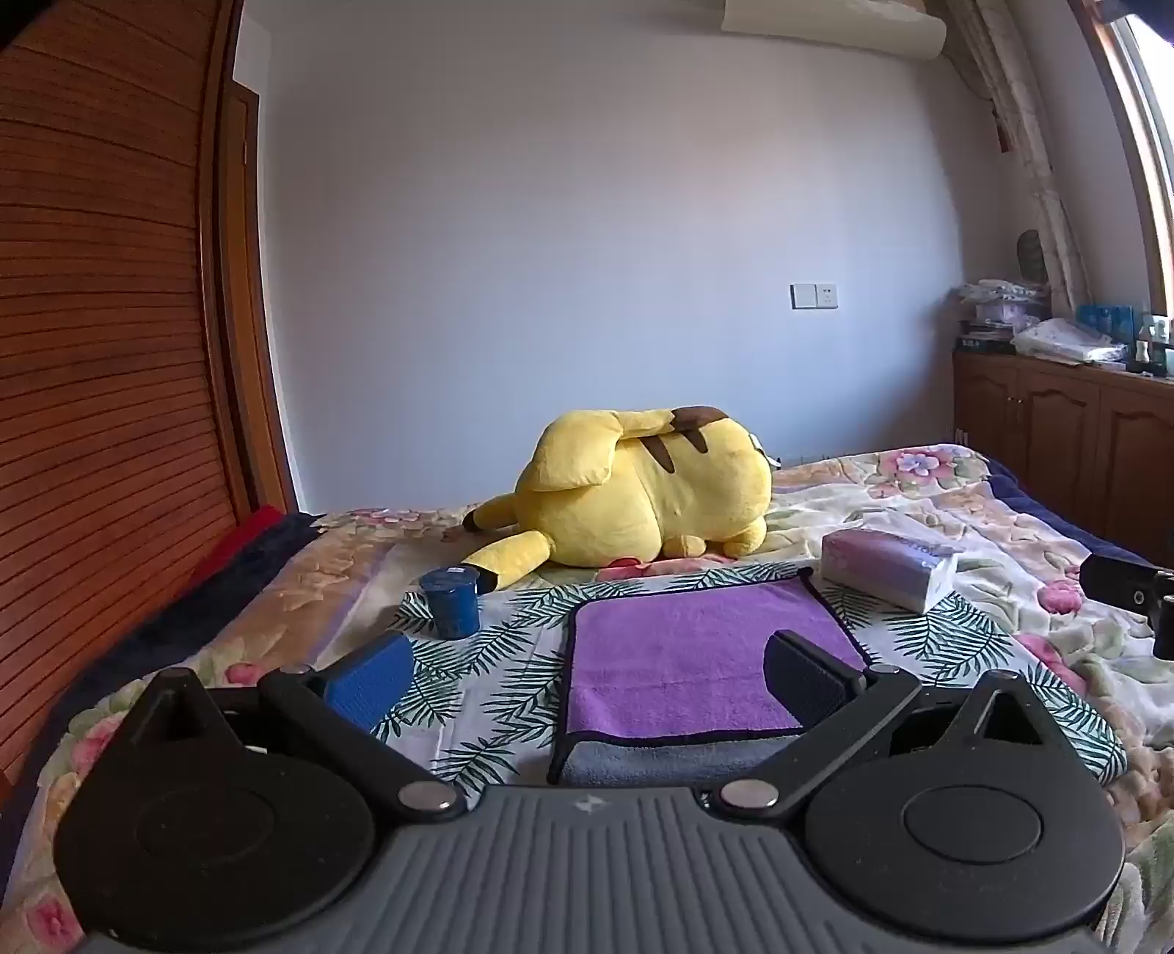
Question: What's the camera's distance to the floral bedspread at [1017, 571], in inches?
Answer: 24.0 inches.

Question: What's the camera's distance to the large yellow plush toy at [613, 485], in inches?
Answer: 31.0 inches.

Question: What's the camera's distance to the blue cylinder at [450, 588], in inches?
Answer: 23.1 inches.

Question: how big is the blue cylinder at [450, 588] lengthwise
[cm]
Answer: 8.3 centimeters.

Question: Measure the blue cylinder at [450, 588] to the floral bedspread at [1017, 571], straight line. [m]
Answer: 0.769 meters.

